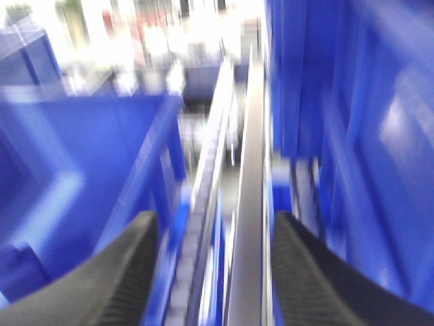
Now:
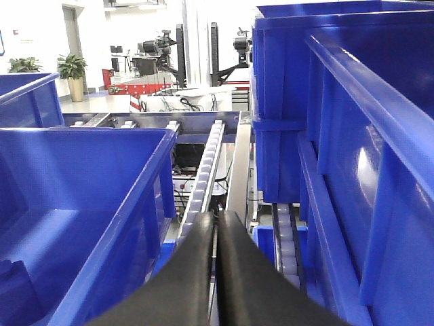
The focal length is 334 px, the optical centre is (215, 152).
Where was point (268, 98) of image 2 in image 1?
[285, 47]
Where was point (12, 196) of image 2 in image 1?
[15, 167]
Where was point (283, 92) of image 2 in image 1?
[304, 39]
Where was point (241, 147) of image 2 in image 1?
[254, 98]
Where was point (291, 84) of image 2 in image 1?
[313, 29]
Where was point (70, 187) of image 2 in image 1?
[73, 155]
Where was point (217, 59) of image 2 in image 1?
out of view
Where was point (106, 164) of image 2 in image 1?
[108, 130]
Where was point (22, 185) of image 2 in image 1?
[24, 155]
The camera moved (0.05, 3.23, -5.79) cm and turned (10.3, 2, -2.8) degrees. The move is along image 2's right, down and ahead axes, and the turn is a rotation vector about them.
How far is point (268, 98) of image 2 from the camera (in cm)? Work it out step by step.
Same point in image 1: (285, 47)
Lens distortion: small
With the camera's turn undone = (285, 47) rotated by (-10.3, -2, 2.8) degrees = (274, 114)
Disparity in y = 114 - 98 = 16 px
Pixels from centre = 114 - 152 = -38 px
Depth = (focal length * move down - pixels from centre * move ahead) / disparity = (334 * 3.23 - (-38) * (-5.79)) / 16 = (1078.82 - 220.02) / 16 = 858.8 / 16 = 53.7 cm
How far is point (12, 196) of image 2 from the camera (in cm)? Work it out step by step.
Same point in image 1: (15, 167)
Lens distortion: small
With the camera's turn undone = (15, 167) rotated by (-10.3, -2, 2.8) degrees = (-8, 219)
Disparity in y = 219 - 196 = 23 px
Pixels from centre = 219 - 152 = 67 px
Depth = (focal length * move down - pixels from centre * move ahead) / disparity = (334 * 3.23 - 67 * (-5.79)) / 23 = (1078.82 - (-387.93)) / 23 = 1466.75 / 23 = 63.8 cm
